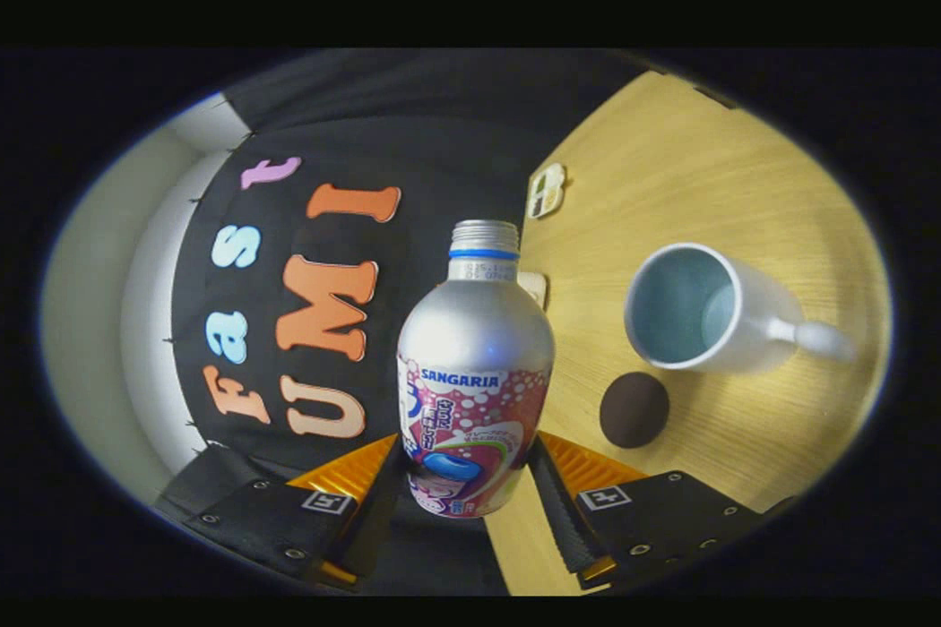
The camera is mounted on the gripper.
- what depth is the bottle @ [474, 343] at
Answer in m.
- 0.095 meters.
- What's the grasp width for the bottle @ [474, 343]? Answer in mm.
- Close to 58 millimeters.
